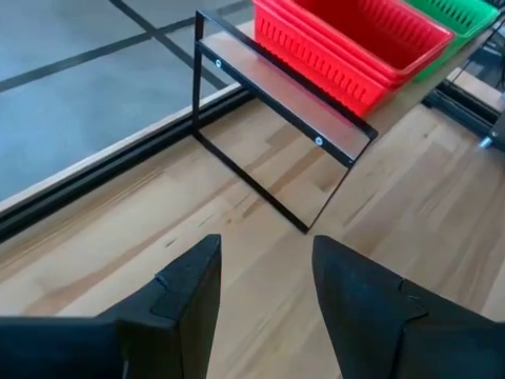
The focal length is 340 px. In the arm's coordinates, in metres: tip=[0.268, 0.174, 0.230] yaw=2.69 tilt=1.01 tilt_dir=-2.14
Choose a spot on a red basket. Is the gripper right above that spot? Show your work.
Red basket: at (360, 58)
Spot straight below the gripper: (205, 378)
Offset right in the image ≈ 0.091 m
Offset up in the image ≈ 0.193 m
Image right, in the arm's axes = (cos(yaw), sin(yaw)) = (cos(2.69), sin(2.69)) = (-0.900, 0.436)
Image up, in the arm's axes = (-sin(yaw), cos(yaw)) = (-0.436, -0.900)
Move = offset right × image right + offset up × image up = 0.091 × (-0.900, 0.436) + 0.193 × (-0.436, -0.900) = (-0.166, -0.134) m
New position = tip + move = (0.268, 0.174) + (-0.166, -0.134) = (0.102, 0.040) m
Distance to move = √((-0.166)² + (-0.134)²) = 0.213 m
Lined up (within 0.02 m)? 0.213 ≥ 0.02, so no
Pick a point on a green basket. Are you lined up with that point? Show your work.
Green basket: at (465, 16)
Spot straight below the gripper: (205, 378)
Offset right in the image ≈ 0.266 m
Offset up in the image ≈ 0.352 m
Image right, in the arm's axes = (cos(yaw), sin(yaw)) = (cos(2.69), sin(2.69)) = (-0.900, 0.436)
Image up, in the arm's axes = (-sin(yaw), cos(yaw)) = (-0.436, -0.900)
Move = offset right × image right + offset up × image up = 0.266 × (-0.900, 0.436) + 0.352 × (-0.436, -0.900) = (-0.393, -0.201) m
New position = tip + move = (0.268, 0.174) + (-0.393, -0.201) = (-0.125, -0.027) m
Distance to move = √((-0.393)² + (-0.201)²) = 0.441 m
Lined up (within 0.02 m)? 0.441 ≥ 0.02, so no
